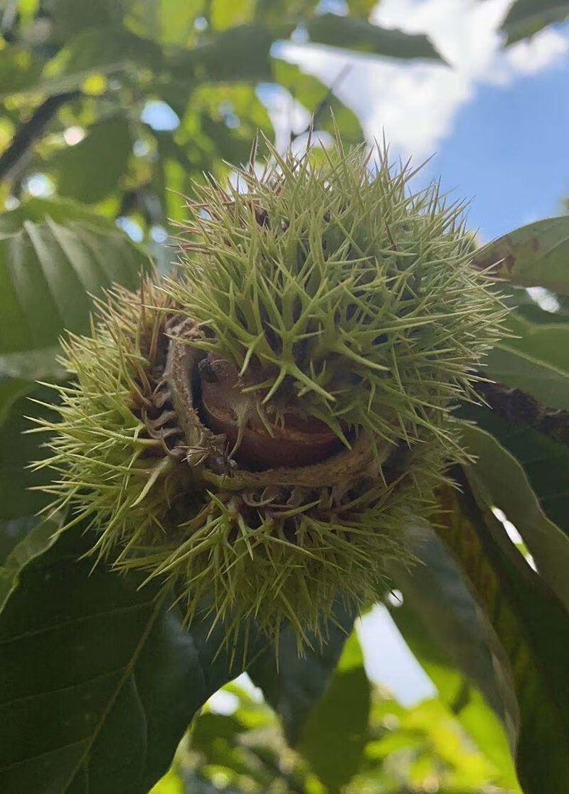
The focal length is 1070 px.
The distance from the camera to the drooping leaf at pixel (450, 625) is 22.9 centimetres.
In this image, the depth of the spot at (126, 415) is roughly 17.0 centimetres.
The spot at (506, 493) appears at a camera distance of 18.4 centimetres.
Straight-line distance, the spiny green husk at pixel (297, 348) to the drooping leaf at pixel (450, 625): 9.4 centimetres.
The estimated depth of the spiny green husk at pixel (297, 348) from the camera is 16.1 centimetres.
The estimated depth of the spot at (323, 339) from the camera is 15.8 centimetres.
